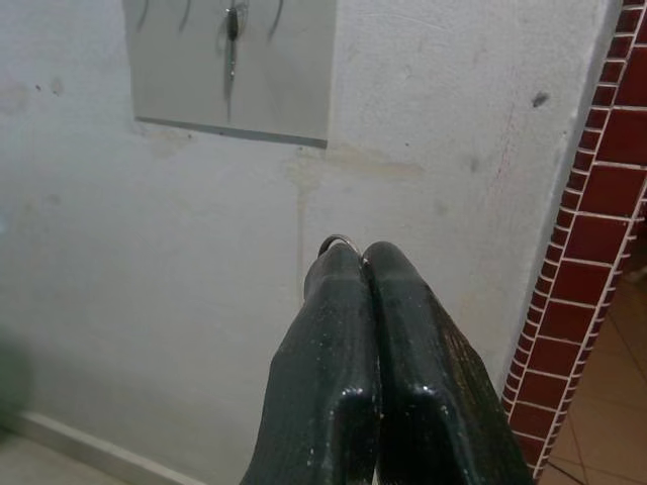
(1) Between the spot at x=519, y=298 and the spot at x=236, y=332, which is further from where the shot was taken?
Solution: spot at x=236, y=332
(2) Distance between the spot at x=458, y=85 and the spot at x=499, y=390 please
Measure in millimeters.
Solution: 389
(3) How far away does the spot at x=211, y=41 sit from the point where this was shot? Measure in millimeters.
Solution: 501
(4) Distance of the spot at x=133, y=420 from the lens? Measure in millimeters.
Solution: 868
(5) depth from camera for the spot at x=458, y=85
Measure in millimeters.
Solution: 432
